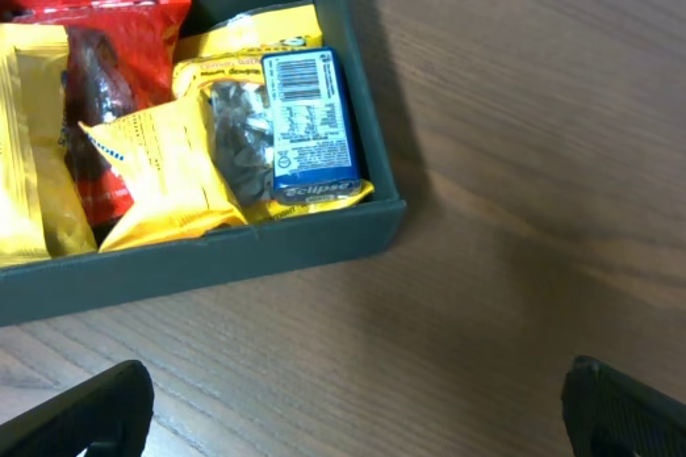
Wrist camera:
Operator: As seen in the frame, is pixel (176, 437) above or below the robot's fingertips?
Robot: Below.
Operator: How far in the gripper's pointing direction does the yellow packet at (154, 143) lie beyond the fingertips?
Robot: About 4.1 inches.
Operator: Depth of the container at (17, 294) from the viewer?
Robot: About 6.7 inches.
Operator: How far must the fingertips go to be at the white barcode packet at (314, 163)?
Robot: About 4.6 inches.
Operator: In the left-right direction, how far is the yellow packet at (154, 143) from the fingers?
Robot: 3.3 inches left.
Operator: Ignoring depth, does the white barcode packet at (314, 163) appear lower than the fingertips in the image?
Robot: No.
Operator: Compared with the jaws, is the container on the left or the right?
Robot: Left.
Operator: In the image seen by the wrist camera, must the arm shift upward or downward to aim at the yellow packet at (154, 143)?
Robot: Up.
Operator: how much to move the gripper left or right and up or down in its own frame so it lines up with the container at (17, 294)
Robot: 5.4 inches left / 0.9 inches down.
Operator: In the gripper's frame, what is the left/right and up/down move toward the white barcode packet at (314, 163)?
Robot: 0.7 inches left / 0.8 inches up.
